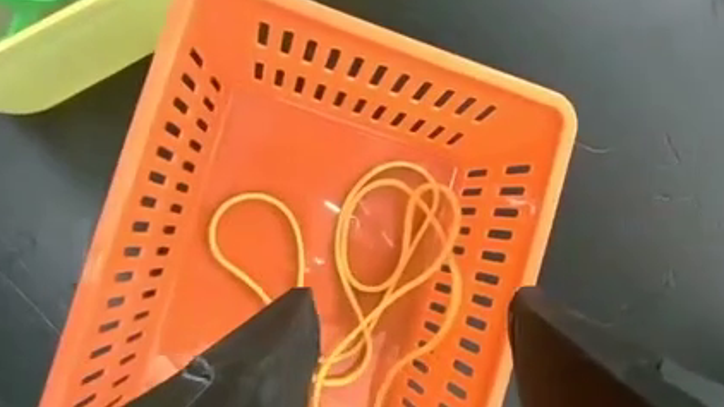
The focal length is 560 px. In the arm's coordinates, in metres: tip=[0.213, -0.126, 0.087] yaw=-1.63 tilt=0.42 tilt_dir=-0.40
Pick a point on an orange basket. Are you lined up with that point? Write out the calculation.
Orange basket: pixel (337, 267)
Where the gripper would land: (360, 286)
Gap right in the image ~ -0.008 m
Gap up in the image ~ 0.008 m
Image right, in the arm's axes = (cos(yaw), sin(yaw)) = (cos(-1.63), sin(-1.63)) = (-0.059, -0.998)
Image up, in the arm's axes = (-sin(yaw), cos(yaw)) = (0.998, -0.059)
Move = gap right * image right + gap up * image up = -0.008 * (-0.059, -0.998) + 0.008 * (0.998, -0.059) = (0.008, 0.008) m
New position = tip + move = (0.213, -0.126) + (0.008, 0.008) = (0.221, -0.118) m
Distance to move = sqrt(0.008**2 + 0.008**2) = 0.011 m
Lined up (within 0.02 m)? 0.011 < 0.02, so yes
